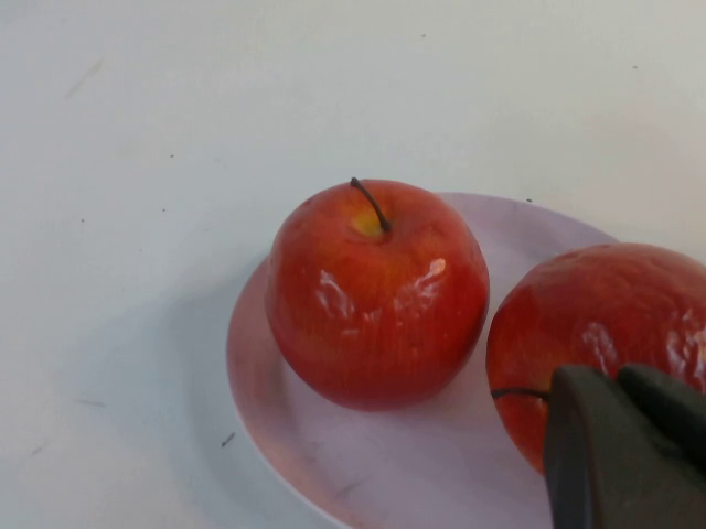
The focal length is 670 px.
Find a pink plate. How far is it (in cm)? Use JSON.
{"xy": [437, 463], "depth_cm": 23.4}
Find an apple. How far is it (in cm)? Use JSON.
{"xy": [378, 287], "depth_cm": 20.7}
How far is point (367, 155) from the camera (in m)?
0.379
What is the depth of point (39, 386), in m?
0.257
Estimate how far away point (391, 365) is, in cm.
21.3
